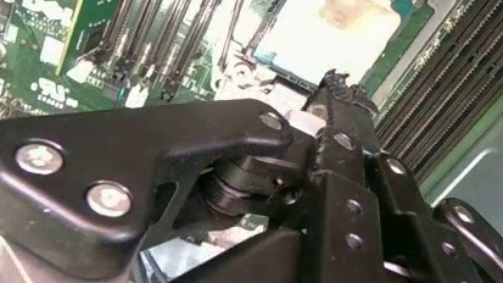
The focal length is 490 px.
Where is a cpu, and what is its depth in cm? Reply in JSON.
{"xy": [324, 17], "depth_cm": 18.8}
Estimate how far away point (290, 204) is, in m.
0.11
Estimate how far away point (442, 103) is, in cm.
21.9
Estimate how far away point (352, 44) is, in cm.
19.4
